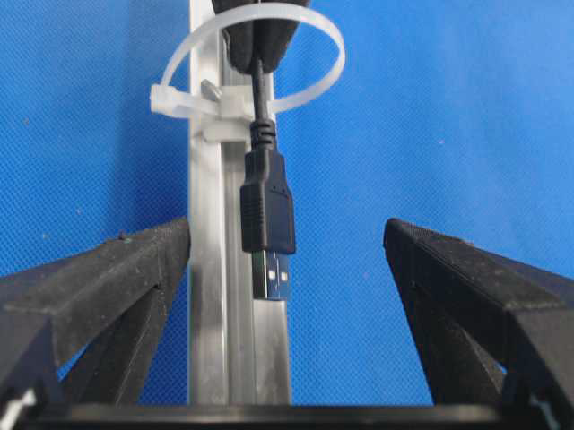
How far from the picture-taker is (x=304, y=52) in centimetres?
23.9

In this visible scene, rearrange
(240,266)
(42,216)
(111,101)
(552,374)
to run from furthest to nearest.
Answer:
(111,101), (42,216), (240,266), (552,374)

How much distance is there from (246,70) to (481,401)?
0.109 meters

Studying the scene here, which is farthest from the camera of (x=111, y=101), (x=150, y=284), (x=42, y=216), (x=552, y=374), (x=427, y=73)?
(x=427, y=73)

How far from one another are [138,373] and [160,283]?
21 mm

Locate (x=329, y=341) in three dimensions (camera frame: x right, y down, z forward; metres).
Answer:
(0.018, 0.044, 0.194)

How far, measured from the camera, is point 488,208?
8.73 inches

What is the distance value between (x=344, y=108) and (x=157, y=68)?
76 mm

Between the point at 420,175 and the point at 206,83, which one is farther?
the point at 420,175

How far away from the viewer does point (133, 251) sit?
0.116 metres

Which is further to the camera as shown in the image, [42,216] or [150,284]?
[42,216]

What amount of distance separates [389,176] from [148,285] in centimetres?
12.5

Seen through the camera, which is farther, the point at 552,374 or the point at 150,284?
the point at 150,284

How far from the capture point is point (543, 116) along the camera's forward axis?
0.243 metres

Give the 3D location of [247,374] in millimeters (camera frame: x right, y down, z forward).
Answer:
(-8, 47, 163)

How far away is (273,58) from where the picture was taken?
165mm

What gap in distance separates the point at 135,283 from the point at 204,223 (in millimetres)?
62

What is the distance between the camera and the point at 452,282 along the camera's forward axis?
0.347ft

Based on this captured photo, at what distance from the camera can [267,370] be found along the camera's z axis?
0.161 m

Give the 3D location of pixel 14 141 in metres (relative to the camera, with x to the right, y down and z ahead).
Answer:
(-0.095, -0.025, 0.206)

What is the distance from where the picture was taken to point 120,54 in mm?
225

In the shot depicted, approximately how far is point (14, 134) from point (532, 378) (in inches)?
7.50

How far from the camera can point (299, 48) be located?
23.9 centimetres
